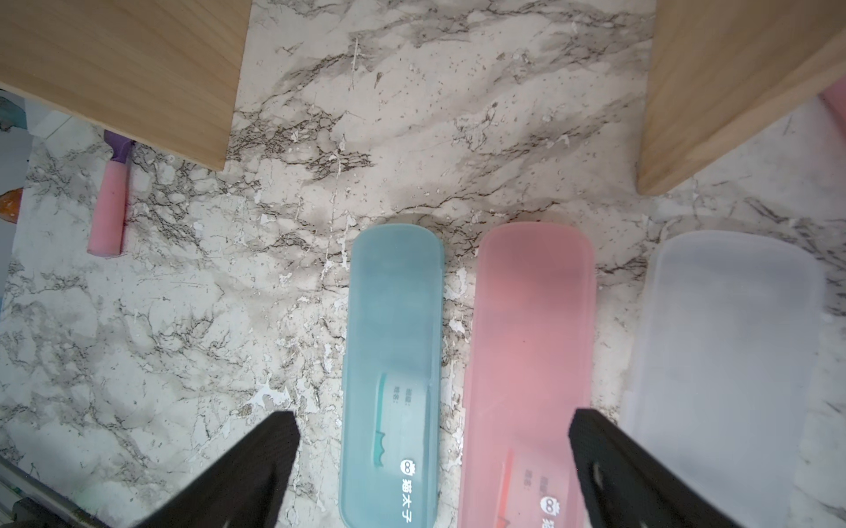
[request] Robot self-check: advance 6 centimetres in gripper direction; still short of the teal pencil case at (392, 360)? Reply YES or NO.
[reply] YES
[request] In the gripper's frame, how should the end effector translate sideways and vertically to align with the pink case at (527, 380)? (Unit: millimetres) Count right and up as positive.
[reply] (+65, -62)
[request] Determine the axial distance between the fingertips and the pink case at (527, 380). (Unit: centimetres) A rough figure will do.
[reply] 8
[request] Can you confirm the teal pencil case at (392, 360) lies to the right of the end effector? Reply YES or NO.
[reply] NO
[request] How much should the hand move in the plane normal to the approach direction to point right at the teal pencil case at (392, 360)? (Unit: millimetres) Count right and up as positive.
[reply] (-26, -70)
